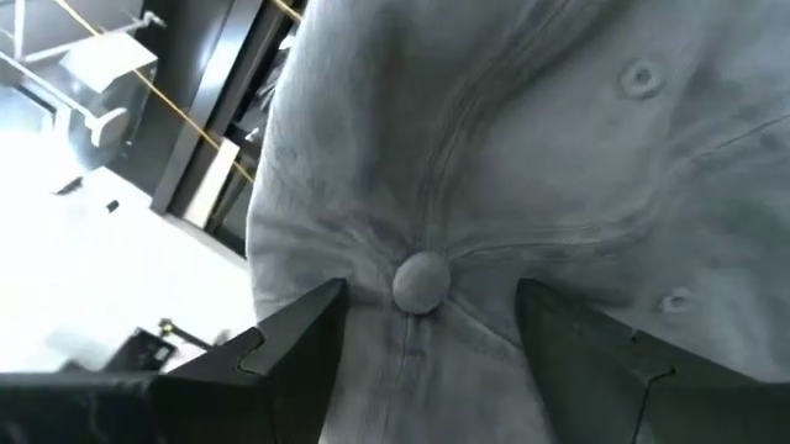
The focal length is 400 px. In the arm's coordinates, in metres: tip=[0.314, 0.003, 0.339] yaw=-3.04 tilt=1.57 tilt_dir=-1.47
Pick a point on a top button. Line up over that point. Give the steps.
Top button: pixel (421, 280)
Going straight down, the gripper lands at: (435, 295)
Gap right in the image ≈ 0.002 m
Gap up in the image ≈ -0.005 m, ignoring height (the point only appears above the landing spot because of the viewpoint)
Image right, in the arm's axes = (cos(yaw), sin(yaw)) = (cos(-3.04), sin(-3.04)) = (-0.995, -0.101)
Image up, in the arm's axes = (-sin(yaw), cos(yaw)) = (0.101, -0.995)
Move = gap right × image right + gap up × image up = 0.002 × (-0.995, -0.101) + (-0.005) × (0.101, -0.995) = (-0.002, 0.005) m
New position = tip + move = (0.314, 0.003) + (-0.002, 0.005) = (0.312, 0.008) m
Distance to move = √((-0.002)² + 0.005²) = 0.005 m
Lined up to begin with (within 0.02 m)? 0.005 < 0.02, so yes
